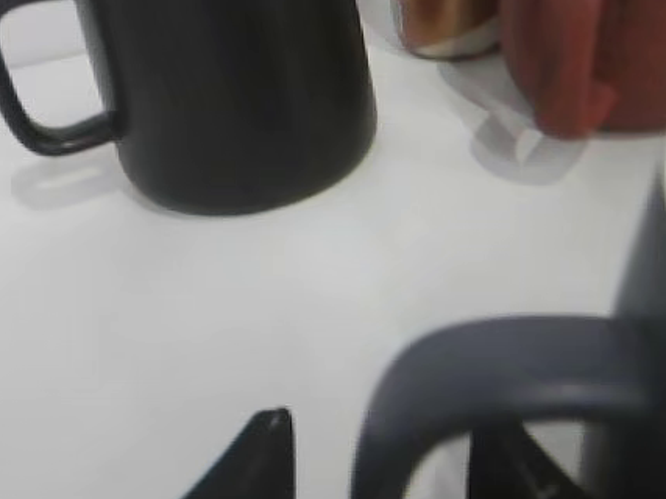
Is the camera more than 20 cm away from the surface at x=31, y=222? Yes.
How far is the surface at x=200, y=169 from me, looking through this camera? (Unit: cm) 23.3
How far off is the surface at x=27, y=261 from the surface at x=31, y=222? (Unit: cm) 2.3
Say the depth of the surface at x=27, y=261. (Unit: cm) 23.7
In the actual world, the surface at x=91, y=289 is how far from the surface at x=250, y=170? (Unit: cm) 5.7
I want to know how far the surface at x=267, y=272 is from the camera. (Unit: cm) 21.5
